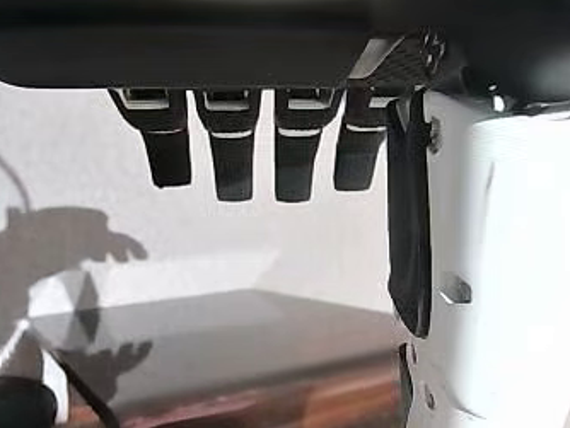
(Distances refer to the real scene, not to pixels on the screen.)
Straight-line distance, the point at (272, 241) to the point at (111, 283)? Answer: 8.3 in
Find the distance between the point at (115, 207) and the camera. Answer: 24.1 in
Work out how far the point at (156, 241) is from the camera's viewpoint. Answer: 24.9 in
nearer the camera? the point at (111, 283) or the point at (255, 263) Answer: the point at (111, 283)
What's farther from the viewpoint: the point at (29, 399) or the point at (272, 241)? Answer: the point at (272, 241)
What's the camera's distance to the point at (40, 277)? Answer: 22.3 in
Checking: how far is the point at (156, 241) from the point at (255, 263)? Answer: 5.1 in
